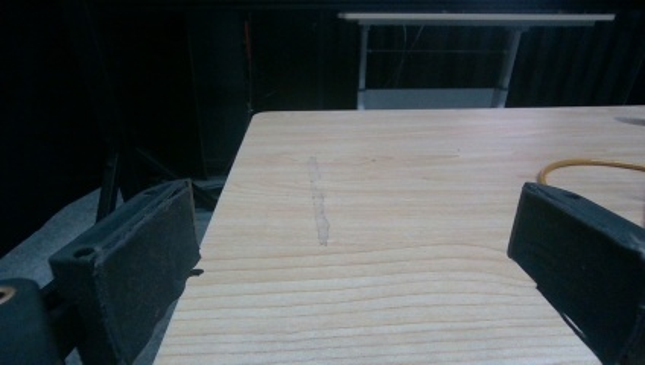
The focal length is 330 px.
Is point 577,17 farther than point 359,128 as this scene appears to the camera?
Yes

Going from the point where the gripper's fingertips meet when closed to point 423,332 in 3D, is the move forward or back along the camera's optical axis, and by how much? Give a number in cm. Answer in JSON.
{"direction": "forward", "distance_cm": 4.2}

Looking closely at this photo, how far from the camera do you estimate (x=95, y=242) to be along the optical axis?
59 mm

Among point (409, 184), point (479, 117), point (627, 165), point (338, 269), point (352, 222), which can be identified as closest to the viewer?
point (338, 269)

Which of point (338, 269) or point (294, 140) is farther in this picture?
point (294, 140)

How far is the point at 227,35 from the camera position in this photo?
123.3cm

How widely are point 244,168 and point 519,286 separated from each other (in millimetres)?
245

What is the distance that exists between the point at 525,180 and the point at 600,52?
8.145 ft

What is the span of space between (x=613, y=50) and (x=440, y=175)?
8.522ft

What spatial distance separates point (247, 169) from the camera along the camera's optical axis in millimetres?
319

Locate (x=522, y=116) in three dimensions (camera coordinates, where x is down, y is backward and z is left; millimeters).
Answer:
(-100, -495, -305)

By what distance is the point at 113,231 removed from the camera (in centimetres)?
6.3

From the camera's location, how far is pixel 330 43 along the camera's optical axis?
1509mm

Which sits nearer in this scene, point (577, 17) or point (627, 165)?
point (627, 165)

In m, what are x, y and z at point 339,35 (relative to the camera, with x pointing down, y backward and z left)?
(-0.678, -1.519, -0.087)

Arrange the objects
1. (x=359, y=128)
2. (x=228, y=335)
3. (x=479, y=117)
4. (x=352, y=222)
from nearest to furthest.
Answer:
(x=228, y=335), (x=352, y=222), (x=359, y=128), (x=479, y=117)

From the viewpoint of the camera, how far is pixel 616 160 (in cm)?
34.4

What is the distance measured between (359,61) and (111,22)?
1.013m

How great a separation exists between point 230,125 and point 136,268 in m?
1.407

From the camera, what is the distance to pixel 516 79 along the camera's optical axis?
2072 mm

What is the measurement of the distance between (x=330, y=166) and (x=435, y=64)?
1.699m

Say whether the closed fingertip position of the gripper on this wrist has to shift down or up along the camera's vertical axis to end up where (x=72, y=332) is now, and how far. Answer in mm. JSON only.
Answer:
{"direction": "down", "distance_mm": 19}

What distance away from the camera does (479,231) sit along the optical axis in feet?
0.748

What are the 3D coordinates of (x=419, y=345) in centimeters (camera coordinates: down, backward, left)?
(7.4, -14.8, -4.4)

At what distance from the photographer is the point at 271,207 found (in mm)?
257

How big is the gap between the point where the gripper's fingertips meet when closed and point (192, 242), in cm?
5.2

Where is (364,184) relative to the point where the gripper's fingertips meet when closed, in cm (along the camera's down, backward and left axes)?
(-0.5, -17.9, -2.7)
